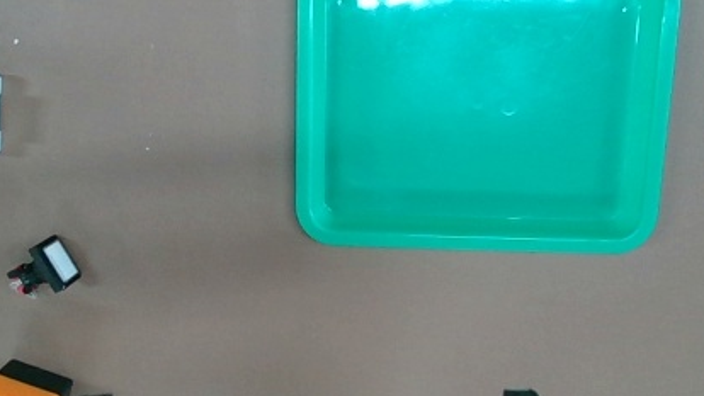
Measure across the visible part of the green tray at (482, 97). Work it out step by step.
Physical size: about 33.2 cm
Opposite edges: (297, 98), (668, 107)
Apparent size = sqrt((668 - 297)^2 + (107 - 98)^2) = 371 px
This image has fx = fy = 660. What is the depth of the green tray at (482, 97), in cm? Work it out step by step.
Distance = focal length * physical size / apparent size = 660 * 33.2 / 371 = 59.1 cm
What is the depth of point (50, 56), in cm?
62.1
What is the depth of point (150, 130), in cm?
63.0
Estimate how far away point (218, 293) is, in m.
0.658
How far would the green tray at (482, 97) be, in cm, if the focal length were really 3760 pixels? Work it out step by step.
Distance = focal length * physical size / apparent size = 3760 * 33.2 / 371 = 336.5 cm
